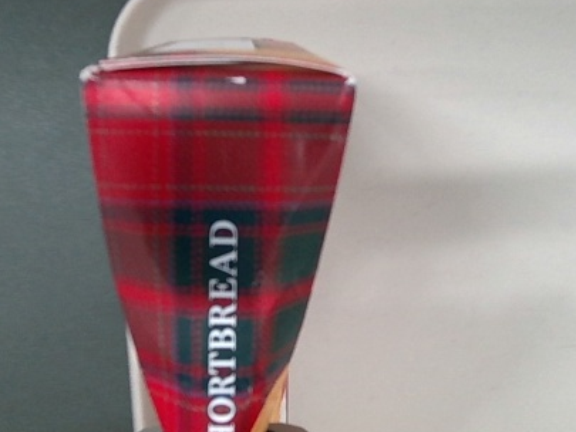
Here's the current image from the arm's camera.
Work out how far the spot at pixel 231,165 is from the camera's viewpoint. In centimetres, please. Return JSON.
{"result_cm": 8.4}

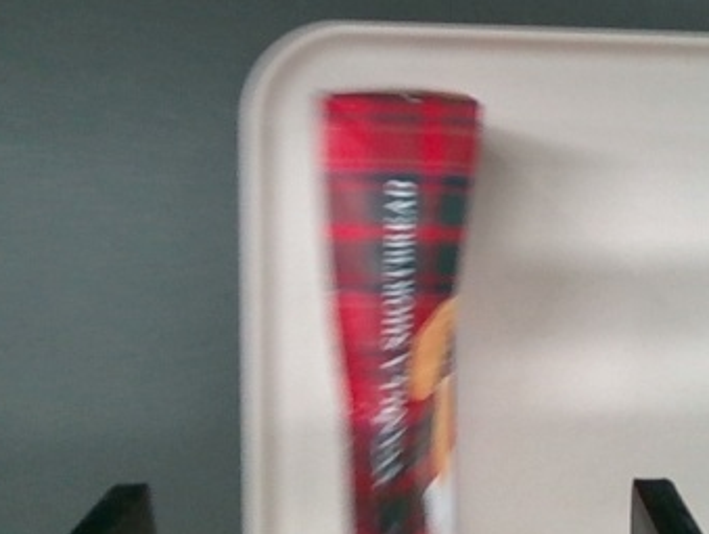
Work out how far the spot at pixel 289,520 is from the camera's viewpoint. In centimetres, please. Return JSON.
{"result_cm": 32.3}

